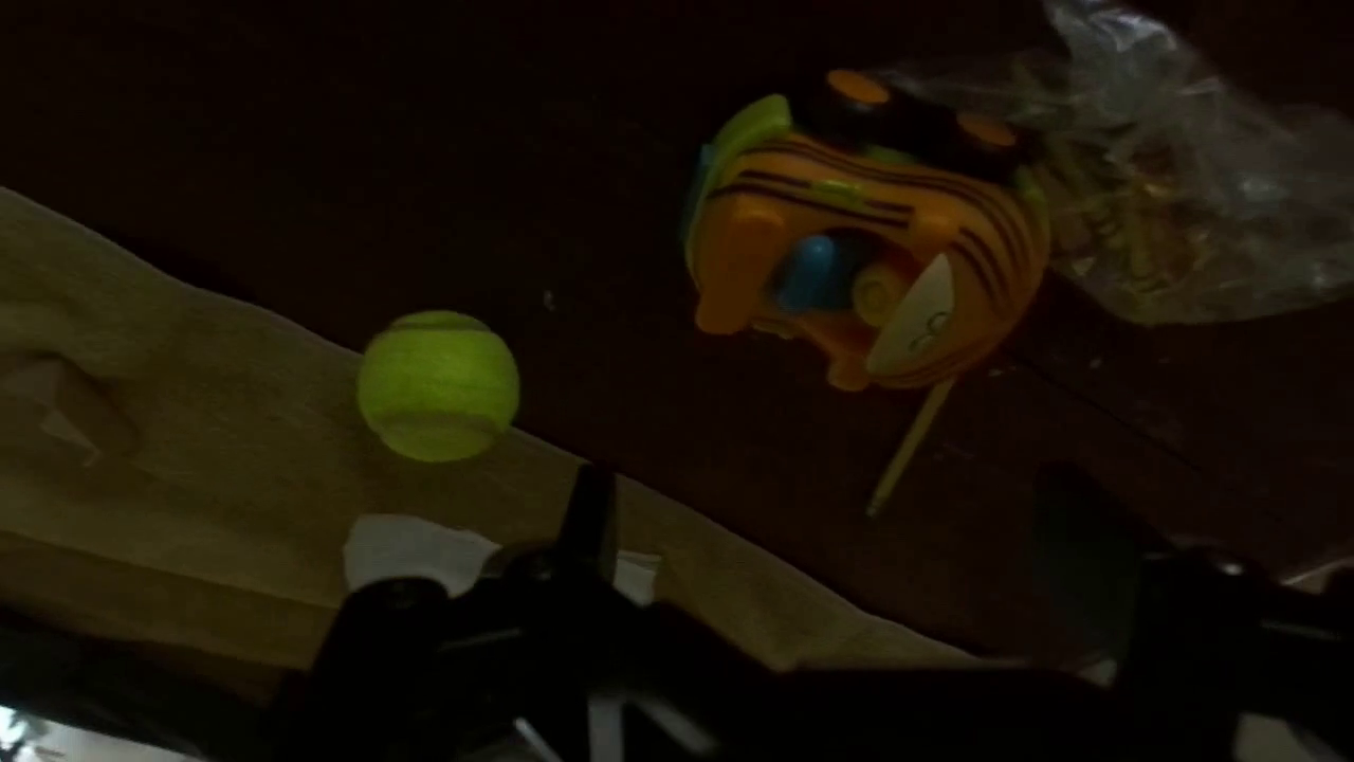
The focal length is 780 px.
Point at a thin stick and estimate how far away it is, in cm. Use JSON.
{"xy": [910, 450], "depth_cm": 36.6}
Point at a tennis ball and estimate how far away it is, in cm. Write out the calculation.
Position in the image: (439, 385)
Edges: (357, 386), (519, 386)
Apparent span = 519 - 357 = 162 px
Actual span ≈ 6.0 cm
Distance = focal length · actual span / apparent span = 780 · 6.0 / 162 = 28.9 cm
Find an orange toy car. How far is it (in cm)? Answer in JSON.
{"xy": [867, 184], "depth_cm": 22.7}
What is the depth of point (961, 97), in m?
0.235
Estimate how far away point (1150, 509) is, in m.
0.379
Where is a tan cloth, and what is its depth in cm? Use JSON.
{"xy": [255, 372], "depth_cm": 35.8}
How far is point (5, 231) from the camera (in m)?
0.321
